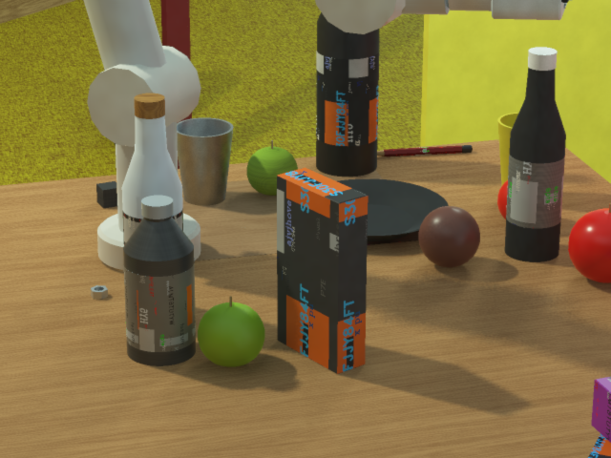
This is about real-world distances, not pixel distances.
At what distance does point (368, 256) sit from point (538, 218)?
7.49 inches

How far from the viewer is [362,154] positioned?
2.229 m

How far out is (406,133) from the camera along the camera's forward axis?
5.155 metres

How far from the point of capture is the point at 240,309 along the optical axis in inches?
68.19

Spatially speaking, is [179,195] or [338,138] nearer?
[179,195]

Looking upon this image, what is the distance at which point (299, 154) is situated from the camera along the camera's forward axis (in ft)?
16.366

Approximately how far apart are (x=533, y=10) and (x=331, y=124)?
62.3 centimetres

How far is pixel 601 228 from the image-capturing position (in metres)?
1.901

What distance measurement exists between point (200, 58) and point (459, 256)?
12.967 ft

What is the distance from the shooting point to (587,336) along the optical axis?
5.958 ft

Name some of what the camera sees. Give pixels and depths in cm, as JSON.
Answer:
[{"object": "pencil", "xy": [425, 151], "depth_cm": 230.5}, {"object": "box", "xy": [322, 269], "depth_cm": 171.5}]

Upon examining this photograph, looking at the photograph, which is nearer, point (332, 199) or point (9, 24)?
point (332, 199)

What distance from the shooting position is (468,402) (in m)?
1.684

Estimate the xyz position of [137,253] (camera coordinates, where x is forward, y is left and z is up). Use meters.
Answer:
(1.715, 0.158, -0.023)

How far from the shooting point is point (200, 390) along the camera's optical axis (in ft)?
5.589

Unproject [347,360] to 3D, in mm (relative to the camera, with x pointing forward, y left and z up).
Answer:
(1738, -41, -125)

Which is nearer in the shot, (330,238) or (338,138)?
(330,238)

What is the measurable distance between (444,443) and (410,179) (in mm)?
665
